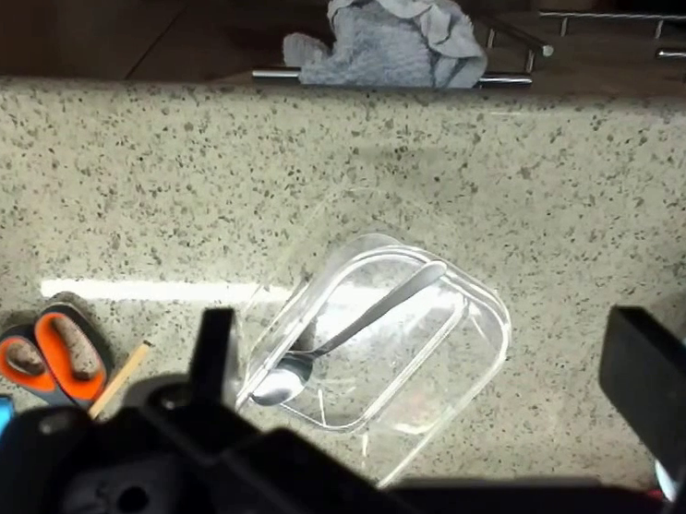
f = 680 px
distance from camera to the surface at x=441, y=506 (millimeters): 92
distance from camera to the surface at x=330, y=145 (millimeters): 416
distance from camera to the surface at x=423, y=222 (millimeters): 445
